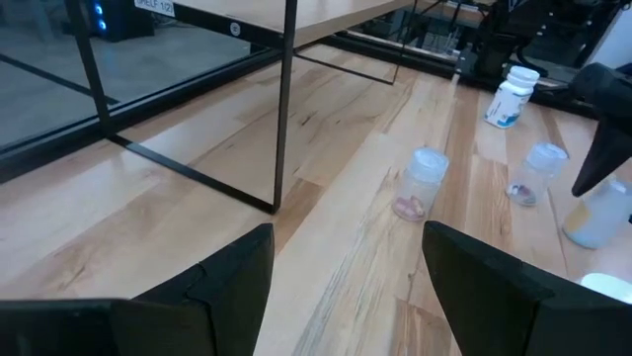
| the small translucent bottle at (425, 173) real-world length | 0.067 m |
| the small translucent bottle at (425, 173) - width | 0.031 m |
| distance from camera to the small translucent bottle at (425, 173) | 0.268 m |
